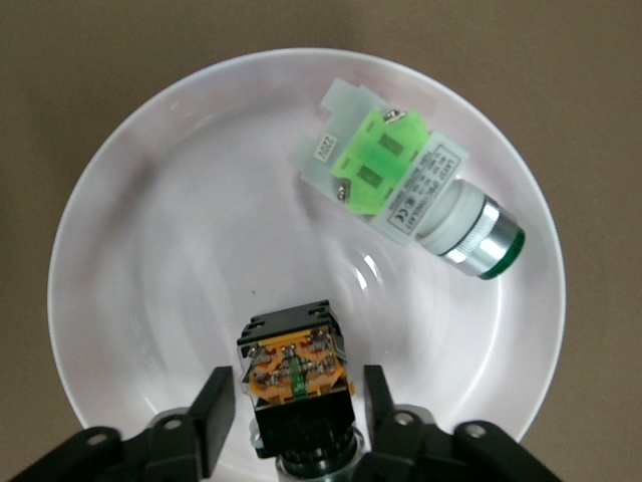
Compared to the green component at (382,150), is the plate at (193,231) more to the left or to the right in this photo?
Left
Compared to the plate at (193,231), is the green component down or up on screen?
Up
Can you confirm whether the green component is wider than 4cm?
No
